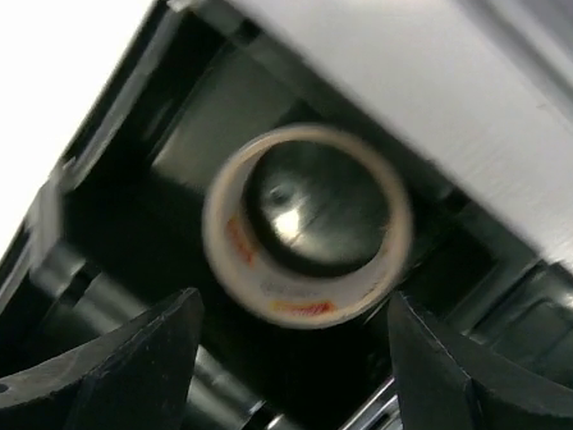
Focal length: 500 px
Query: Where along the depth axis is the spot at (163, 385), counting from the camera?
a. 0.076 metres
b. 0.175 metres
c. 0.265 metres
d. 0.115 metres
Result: d.
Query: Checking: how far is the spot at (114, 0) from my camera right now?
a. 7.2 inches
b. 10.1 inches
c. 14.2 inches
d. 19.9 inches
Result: b.
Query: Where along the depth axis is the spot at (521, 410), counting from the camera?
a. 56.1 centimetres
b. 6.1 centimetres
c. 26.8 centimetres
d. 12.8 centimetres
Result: b.
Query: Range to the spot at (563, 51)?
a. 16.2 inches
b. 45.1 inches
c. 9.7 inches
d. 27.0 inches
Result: c.
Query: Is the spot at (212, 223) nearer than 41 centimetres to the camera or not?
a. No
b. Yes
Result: b.
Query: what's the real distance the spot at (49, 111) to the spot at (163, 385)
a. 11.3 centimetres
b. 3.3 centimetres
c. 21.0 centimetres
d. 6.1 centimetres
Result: c.
